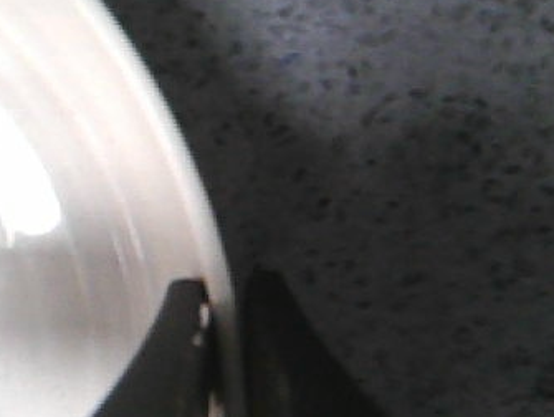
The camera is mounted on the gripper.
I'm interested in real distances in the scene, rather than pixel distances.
1. What is the distance between the spot at column 387, row 90 and the spot at column 452, row 386, measured point to point?
~5.2 centimetres
2. What's the distance to the spot at column 121, row 338 from the camera position?
~13.9 centimetres
3. what depth is the spot at column 387, row 90 at
~13.7 centimetres
4. What's the distance from my viewpoint to the spot at column 32, row 338?
~14.1 centimetres
5. Could you estimate how far the spot at column 348, row 364 is from the camera?
~14.6 centimetres
6. Along the viewing direction, how far away is the spot at column 111, row 192?
~13.4 centimetres
7. Estimate depth: the spot at column 452, row 386.
~14.7 centimetres
